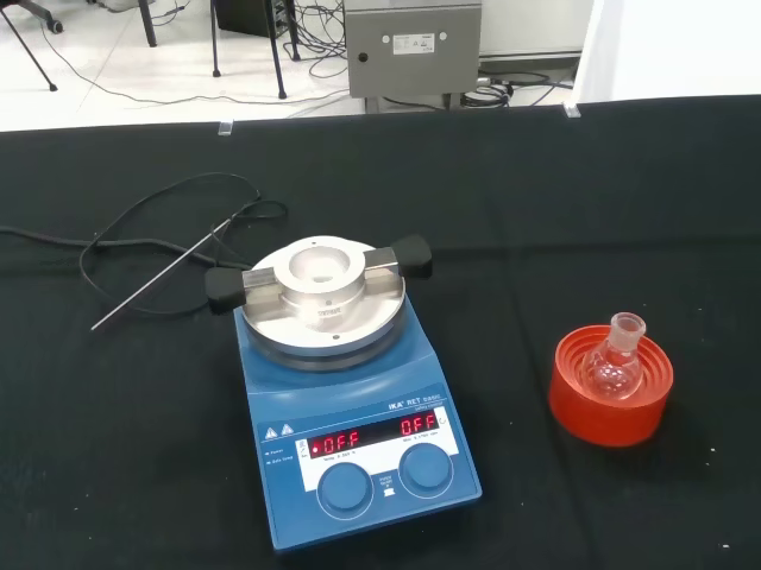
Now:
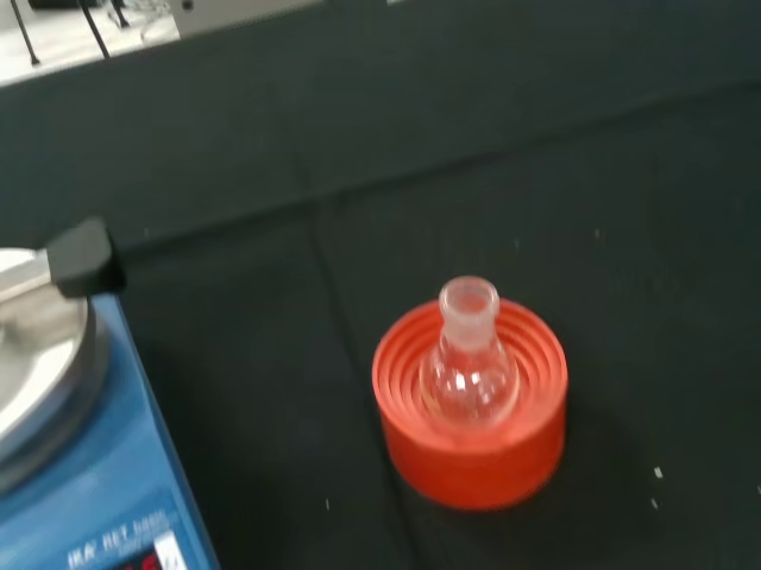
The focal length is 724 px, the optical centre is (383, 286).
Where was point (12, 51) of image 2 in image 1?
[197, 60]
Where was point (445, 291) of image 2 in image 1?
[615, 316]
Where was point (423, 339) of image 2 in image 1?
[586, 343]
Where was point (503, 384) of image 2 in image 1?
[632, 378]
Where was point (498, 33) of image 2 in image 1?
[649, 158]
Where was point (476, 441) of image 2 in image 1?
[613, 402]
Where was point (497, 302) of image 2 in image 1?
[644, 329]
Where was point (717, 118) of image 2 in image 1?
out of view
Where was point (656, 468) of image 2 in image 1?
[713, 445]
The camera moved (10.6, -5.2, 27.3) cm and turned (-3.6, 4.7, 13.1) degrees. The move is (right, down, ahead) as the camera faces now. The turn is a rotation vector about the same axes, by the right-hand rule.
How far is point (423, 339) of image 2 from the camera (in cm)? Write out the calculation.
In image 1: (586, 343)
Lens distortion: small
With the camera's turn undone = (586, 343) rotated by (3.6, -4.7, -13.1) degrees = (526, 257)
Shift in x = 526 - 423 = 103 px
Pixels from centre = 526 - 383 = 143 px
Depth = (focal length × move right - pixels from centre × move ahead) / shift = (724 × 10.6 - 143 × 27.3) / 103 = (7674.4 - 3903.9) / 103 = 3770.5 / 103 = 36.6 cm
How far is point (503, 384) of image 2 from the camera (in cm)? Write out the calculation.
In image 1: (632, 378)
Lens distortion: small
With the camera's turn undone = (632, 378) rotated by (3.6, -4.7, -13.1) degrees = (576, 280)
Shift in y = 280 - 384 = -104 px
Pixels from centre = 280 - 286 = -6 px
Depth = (focal length × move down - pixels from centre × move ahead) / shift = (724 × (-5.2) - (-6) × 27.3) / (-104) = (-3764.8 - (-163.8)) / (-104) = -3601 / (-104) = 34.6 cm
